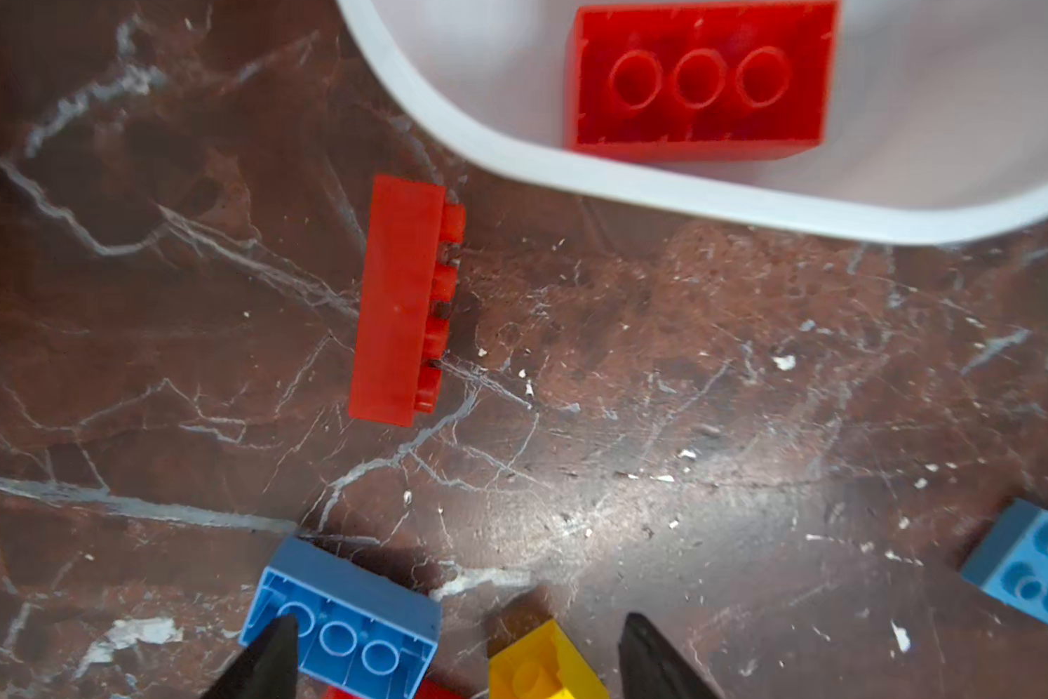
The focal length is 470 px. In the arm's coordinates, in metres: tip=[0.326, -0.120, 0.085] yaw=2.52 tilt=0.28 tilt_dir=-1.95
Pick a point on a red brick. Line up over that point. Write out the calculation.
Red brick: at (400, 298)
Spot straight below the gripper: (468, 478)
Error right in the image ≈ -0.018 m
Error up in the image ≈ 0.062 m
Image right, in the arm's axes = (cos(yaw), sin(yaw)) = (cos(2.52), sin(2.52)) = (-0.813, 0.582)
Image up, in the arm's axes = (-sin(yaw), cos(yaw)) = (-0.582, -0.813)
Move = error right × image right + error up × image up = -0.018 × (-0.813, 0.582) + 0.062 × (-0.582, -0.813) = (-0.021, -0.061) m
New position = tip + move = (0.326, -0.120) + (-0.021, -0.061) = (0.305, -0.181) m
Distance to move = √((-0.021)² + (-0.061)²) = 0.065 m
Lined up already (within 0.02 m)? 0.065 ≥ 0.02, so no
